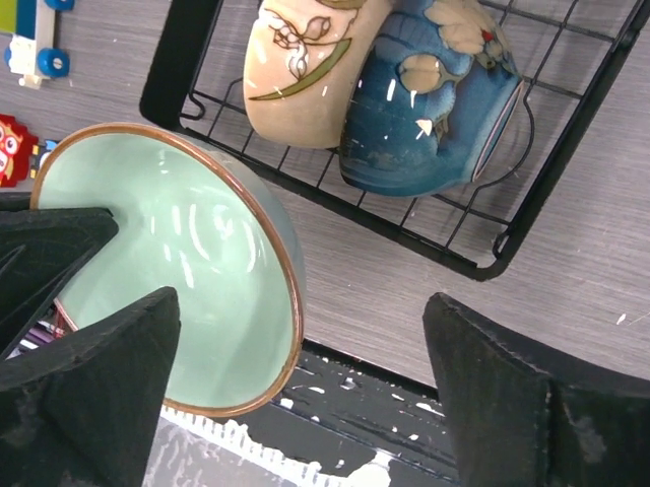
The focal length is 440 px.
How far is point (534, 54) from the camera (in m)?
0.297
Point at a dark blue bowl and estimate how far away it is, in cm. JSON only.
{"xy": [439, 86], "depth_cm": 20.6}
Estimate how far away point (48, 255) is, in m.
0.170
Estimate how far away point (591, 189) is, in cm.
29.5
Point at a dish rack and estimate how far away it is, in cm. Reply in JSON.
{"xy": [462, 227], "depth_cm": 32.8}
